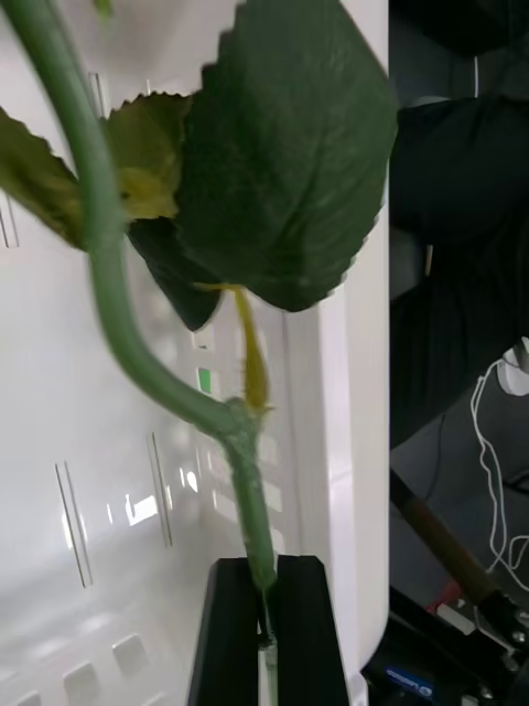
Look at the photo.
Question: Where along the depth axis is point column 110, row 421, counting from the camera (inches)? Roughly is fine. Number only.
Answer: 9

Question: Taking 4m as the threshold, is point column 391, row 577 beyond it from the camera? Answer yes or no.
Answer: No.

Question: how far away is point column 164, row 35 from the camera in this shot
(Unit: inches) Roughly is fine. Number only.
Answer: 7

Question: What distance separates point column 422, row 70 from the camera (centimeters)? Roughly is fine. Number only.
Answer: 131

